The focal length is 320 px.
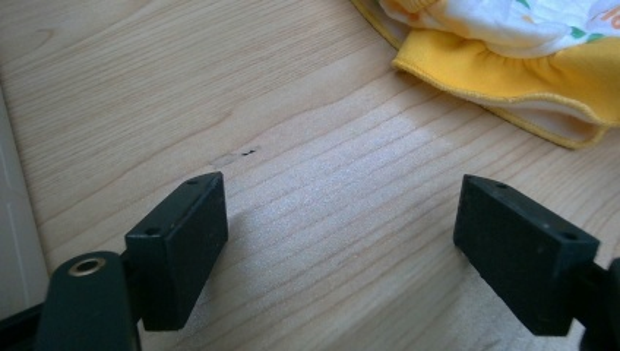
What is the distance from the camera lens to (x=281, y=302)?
0.094 metres

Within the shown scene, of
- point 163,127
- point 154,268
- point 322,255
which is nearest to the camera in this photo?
point 154,268

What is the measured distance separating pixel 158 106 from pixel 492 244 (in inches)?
4.98

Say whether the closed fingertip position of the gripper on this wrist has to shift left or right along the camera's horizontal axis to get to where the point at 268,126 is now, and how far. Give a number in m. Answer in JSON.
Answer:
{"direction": "left", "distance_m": 0.026}

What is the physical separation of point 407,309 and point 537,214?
1.77 inches

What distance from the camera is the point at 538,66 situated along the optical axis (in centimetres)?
12.0

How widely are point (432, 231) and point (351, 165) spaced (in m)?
0.035

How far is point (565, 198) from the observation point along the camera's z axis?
11.0cm

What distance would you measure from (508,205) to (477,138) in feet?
0.193

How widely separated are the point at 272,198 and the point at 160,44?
3.79 inches

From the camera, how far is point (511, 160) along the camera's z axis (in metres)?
0.117

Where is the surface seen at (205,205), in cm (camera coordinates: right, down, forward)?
(-2.5, 0.7, 7.6)

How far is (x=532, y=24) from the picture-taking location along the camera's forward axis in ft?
0.369

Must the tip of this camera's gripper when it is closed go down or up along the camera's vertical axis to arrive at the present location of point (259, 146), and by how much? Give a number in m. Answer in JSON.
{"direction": "up", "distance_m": 0.018}

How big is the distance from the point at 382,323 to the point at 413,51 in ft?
0.328

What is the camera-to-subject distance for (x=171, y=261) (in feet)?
0.203

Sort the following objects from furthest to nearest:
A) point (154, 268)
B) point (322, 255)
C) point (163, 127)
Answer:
point (163, 127) > point (322, 255) > point (154, 268)

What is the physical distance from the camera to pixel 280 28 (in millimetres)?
152

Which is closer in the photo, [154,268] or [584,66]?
[154,268]

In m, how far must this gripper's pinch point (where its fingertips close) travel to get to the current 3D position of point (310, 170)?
0.013

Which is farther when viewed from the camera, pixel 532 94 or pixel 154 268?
pixel 532 94

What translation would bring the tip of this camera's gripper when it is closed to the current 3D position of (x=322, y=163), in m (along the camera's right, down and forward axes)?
(-0.005, -0.012, 0.003)

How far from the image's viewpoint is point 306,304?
0.093 meters

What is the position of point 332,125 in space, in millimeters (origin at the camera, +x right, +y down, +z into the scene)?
(9, -20, 124)

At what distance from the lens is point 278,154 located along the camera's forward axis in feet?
0.387

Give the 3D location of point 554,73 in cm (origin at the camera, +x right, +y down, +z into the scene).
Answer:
(9.0, -3.8, 11.6)
